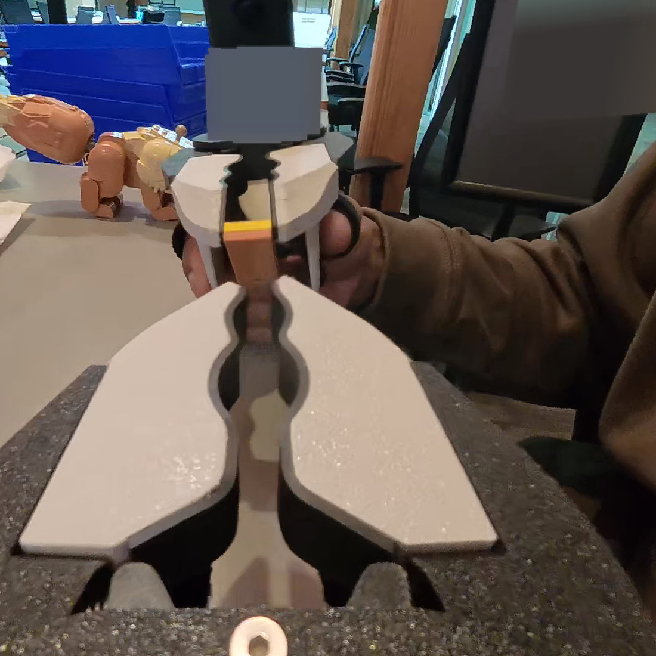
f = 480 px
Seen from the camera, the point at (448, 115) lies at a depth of 1.586 metres.
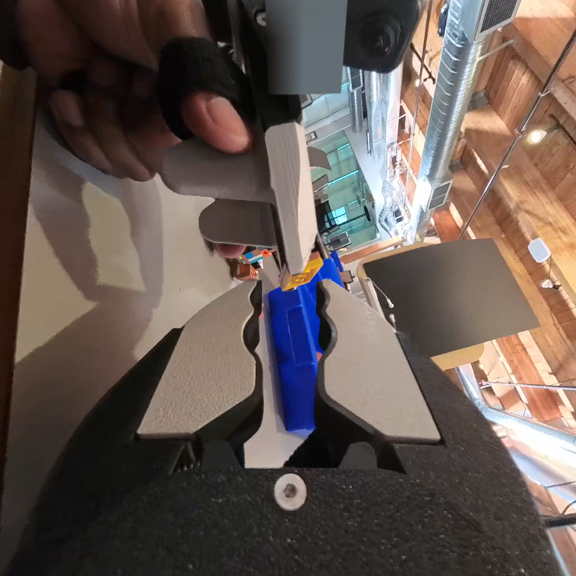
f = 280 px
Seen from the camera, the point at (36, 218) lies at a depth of 0.119 metres.
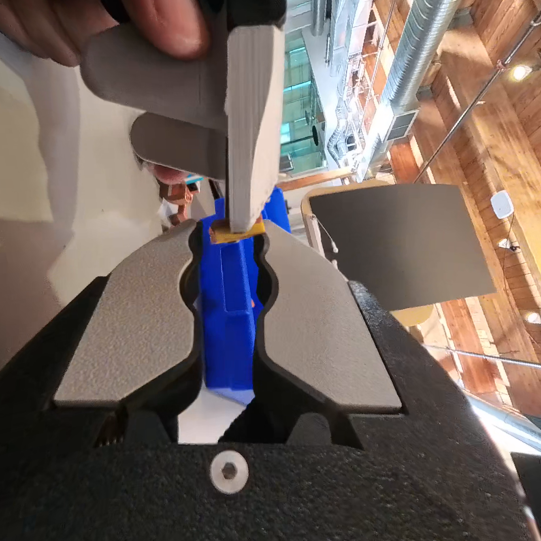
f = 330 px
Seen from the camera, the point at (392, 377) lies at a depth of 0.075 metres.
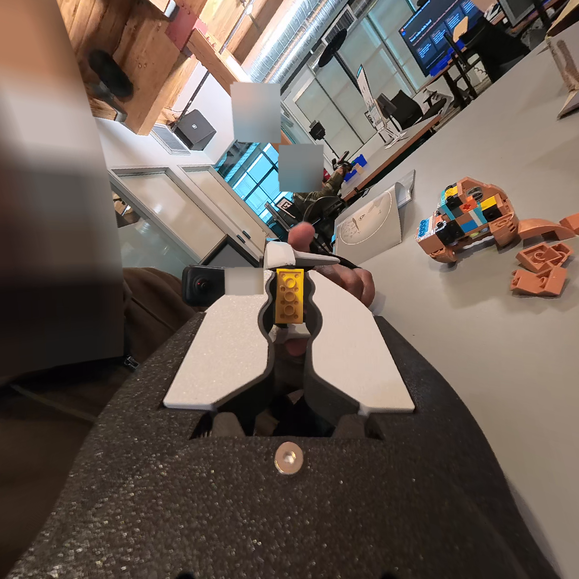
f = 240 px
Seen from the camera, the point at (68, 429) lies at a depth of 0.229 metres.
